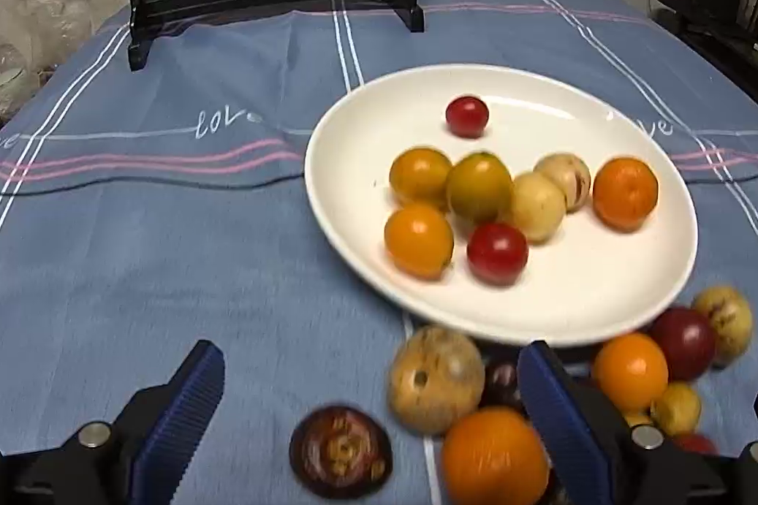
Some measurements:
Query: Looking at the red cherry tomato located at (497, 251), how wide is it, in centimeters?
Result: Around 3.2 centimeters, I'd say.
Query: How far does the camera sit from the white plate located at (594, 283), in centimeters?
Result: Maybe 23.6 centimeters.
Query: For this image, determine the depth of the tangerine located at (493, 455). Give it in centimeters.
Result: I'd say 14.0 centimeters.
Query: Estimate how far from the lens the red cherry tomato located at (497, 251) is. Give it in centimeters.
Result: Roughly 22.2 centimeters from the viewpoint.
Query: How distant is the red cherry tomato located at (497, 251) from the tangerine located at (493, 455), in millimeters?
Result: approx 109 millimeters
